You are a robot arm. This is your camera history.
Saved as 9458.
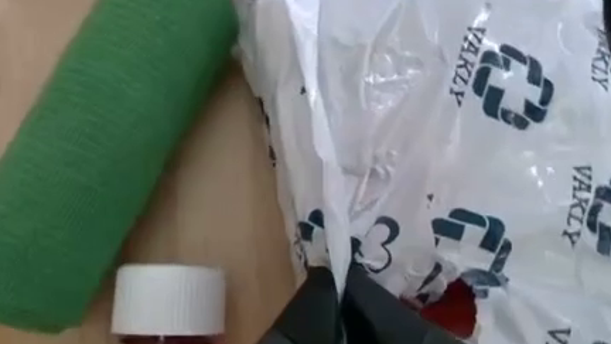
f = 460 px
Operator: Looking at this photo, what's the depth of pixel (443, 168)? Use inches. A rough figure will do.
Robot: roughly 5in
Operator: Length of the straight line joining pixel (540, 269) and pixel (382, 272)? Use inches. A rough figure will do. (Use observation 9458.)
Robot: roughly 2in
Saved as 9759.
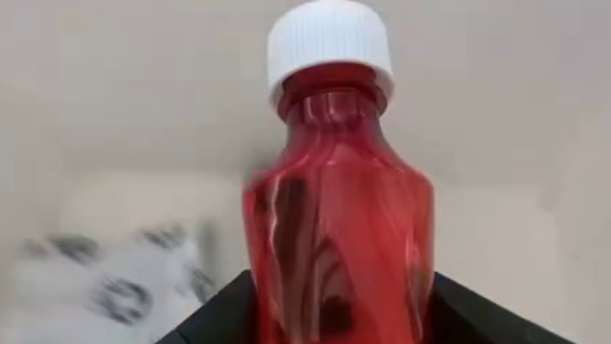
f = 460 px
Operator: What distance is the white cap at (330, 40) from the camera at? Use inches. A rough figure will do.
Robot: roughly 4in
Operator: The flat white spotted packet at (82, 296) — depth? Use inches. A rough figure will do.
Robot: roughly 10in
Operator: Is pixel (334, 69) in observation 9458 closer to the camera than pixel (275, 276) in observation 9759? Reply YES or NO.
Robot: NO
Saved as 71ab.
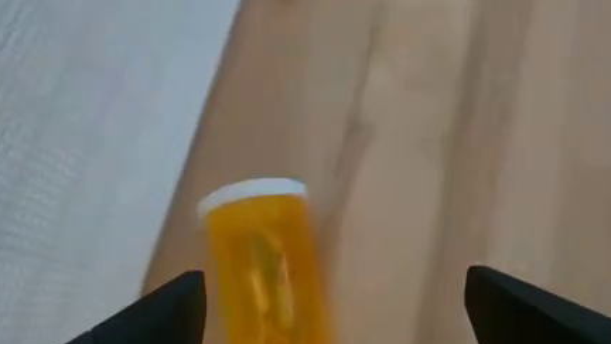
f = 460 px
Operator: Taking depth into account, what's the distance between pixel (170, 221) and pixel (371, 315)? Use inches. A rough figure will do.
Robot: roughly 4in
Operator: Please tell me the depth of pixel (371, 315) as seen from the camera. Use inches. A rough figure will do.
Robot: roughly 7in
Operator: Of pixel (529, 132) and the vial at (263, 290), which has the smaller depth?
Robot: the vial at (263, 290)
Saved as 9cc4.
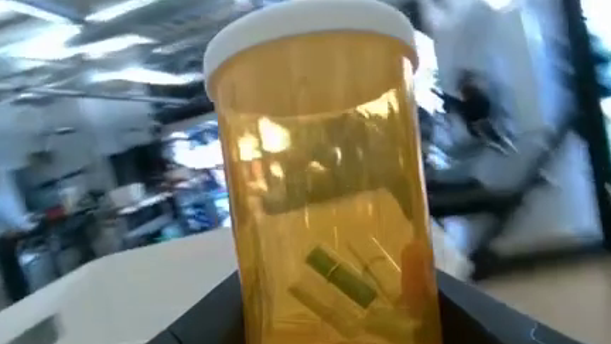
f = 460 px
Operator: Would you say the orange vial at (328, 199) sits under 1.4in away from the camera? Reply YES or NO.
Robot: NO
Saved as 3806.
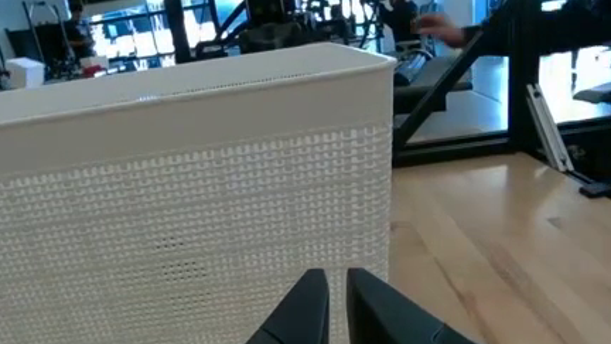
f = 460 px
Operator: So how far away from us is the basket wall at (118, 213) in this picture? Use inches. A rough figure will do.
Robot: roughly 8in
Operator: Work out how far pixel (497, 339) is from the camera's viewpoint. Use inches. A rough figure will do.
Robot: roughly 13in
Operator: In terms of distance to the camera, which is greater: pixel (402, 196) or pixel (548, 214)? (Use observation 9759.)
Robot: pixel (548, 214)
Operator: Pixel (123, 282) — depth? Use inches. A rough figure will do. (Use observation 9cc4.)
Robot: roughly 19in
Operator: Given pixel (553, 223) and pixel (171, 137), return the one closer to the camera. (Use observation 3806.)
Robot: pixel (171, 137)
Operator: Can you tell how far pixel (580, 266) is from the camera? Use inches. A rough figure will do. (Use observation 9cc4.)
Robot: roughly 27in
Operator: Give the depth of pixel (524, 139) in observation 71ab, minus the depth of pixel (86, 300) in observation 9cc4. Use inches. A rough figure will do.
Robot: -10in
